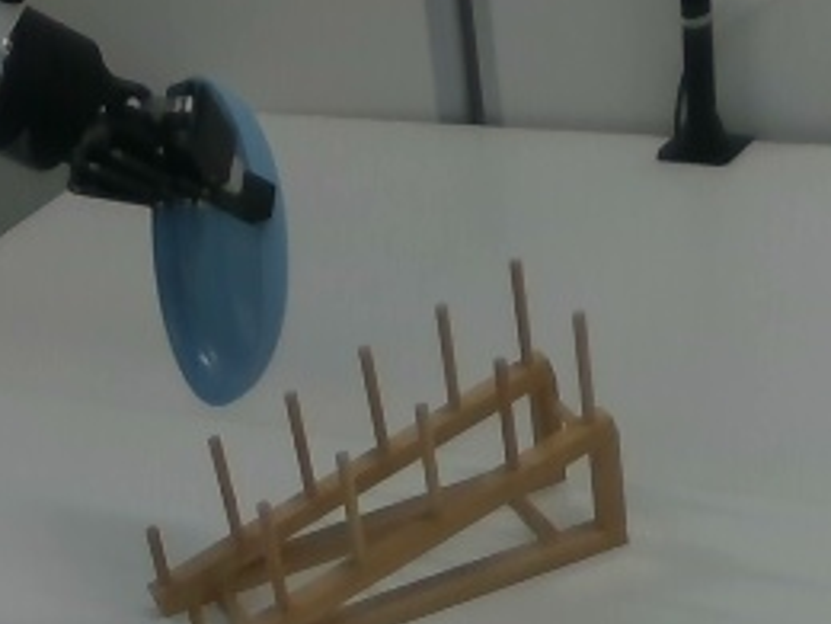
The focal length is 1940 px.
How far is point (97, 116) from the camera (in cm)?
100.0
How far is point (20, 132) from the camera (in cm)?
98.2
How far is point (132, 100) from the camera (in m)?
1.002
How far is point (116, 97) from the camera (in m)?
0.995
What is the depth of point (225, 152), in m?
1.040
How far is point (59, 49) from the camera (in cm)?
97.8
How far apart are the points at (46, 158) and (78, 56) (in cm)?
5.4
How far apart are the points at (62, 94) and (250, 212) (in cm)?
14.8
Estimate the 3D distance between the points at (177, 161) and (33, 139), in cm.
8.5
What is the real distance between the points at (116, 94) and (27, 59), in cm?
5.1
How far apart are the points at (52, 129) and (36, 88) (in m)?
0.023
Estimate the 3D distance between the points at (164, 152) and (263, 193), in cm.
6.8
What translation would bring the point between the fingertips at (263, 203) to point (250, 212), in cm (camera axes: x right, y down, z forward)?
-0.7, 0.6, -0.2
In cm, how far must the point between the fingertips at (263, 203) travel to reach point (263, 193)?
2.0
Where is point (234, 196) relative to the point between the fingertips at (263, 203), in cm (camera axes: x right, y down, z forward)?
-1.4, 0.1, -2.4
